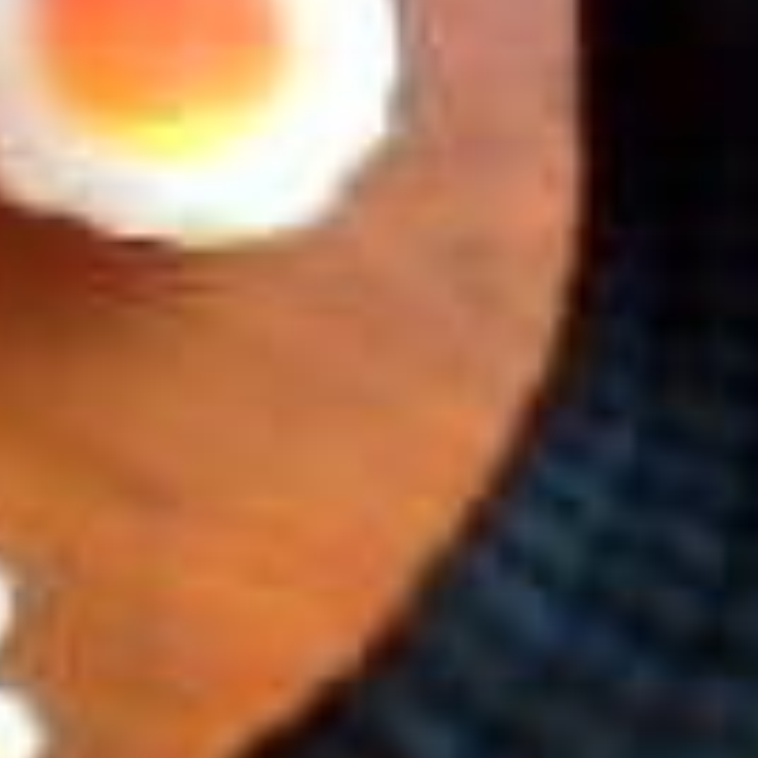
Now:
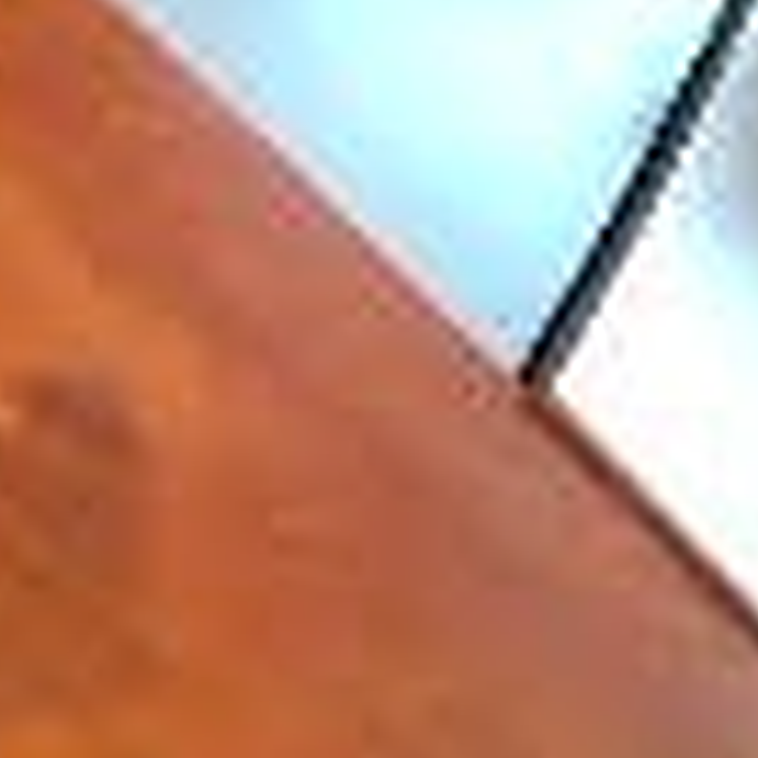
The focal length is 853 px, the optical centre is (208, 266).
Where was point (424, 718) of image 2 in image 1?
[412, 262]
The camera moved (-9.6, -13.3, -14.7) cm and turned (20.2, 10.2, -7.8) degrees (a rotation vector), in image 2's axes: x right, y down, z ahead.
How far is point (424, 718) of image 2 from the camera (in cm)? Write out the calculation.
In image 1: (412, 262)
Lens distortion: too large to triangulate
Estimated depth ≈ 38.4 cm
